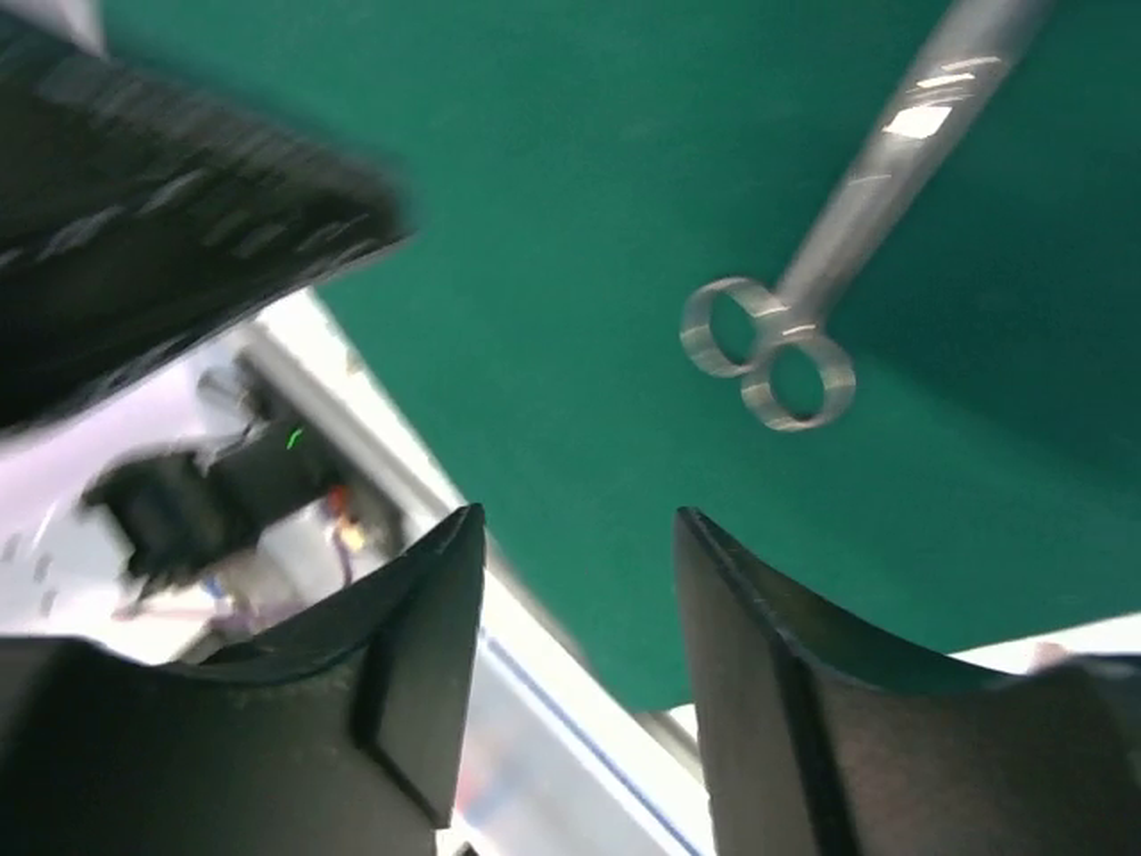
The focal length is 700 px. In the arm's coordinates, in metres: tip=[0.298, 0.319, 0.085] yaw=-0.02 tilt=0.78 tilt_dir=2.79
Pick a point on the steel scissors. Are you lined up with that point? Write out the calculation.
Steel scissors: at (981, 40)
Going straight down, the gripper lands at: (762, 387)
Error right in the picture: about 0.031 m
Error up in the picture: about 0.088 m
Picture right, in the arm's axes = (cos(yaw), sin(yaw)) = (cos(-0.02), sin(-0.02)) = (1.000, -0.020)
Picture up, in the arm's axes = (-sin(yaw), cos(yaw)) = (0.020, 1.000)
Move = error right * picture right + error up * picture up = 0.031 * (1.000, -0.020) + 0.088 * (0.020, 1.000) = (0.033, 0.087) m
Goal = tip + move = (0.298, 0.319) + (0.033, 0.087) = (0.331, 0.406) m
Distance to move = sqrt(0.033^2 + 0.087^2) = 0.093 m
Lined up (within 0.02 m)? 0.093 >= 0.02, so no
